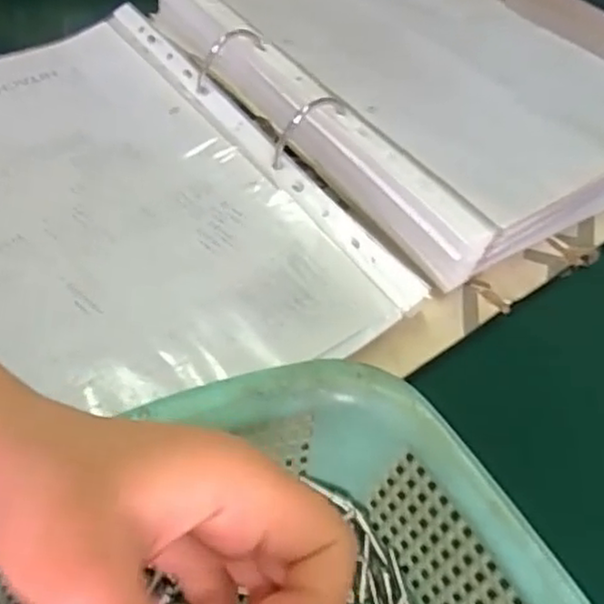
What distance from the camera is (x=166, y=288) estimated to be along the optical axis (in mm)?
344

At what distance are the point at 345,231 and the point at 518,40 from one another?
0.229m

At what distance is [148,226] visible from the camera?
36.7cm

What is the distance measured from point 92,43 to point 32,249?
184mm

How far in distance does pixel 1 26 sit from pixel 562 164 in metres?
0.453

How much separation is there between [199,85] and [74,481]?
30.6 cm

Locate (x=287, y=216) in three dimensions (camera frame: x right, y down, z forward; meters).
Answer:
(-0.009, -0.050, 0.383)

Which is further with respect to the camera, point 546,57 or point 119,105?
point 546,57

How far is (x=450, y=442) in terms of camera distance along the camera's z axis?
0.262m

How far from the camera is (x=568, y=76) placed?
47.1 centimetres

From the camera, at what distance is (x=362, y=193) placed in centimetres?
40.1

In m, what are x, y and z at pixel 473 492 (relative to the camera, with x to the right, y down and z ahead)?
(0.058, 0.065, 0.256)

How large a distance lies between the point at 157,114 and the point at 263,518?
29.8 cm

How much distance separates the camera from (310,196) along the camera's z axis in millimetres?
386

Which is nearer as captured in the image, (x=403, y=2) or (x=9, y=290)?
(x=9, y=290)

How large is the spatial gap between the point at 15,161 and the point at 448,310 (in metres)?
0.264

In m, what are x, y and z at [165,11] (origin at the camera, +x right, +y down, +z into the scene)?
(-0.100, -0.213, 0.467)

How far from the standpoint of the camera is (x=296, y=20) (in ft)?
1.548

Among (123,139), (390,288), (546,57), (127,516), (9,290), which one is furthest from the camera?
(546,57)

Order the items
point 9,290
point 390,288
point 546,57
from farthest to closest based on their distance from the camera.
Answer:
point 546,57 → point 390,288 → point 9,290

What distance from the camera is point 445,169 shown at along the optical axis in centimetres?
39.0

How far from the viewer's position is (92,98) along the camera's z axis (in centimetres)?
41.4

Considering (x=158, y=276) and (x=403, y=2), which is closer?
(x=158, y=276)
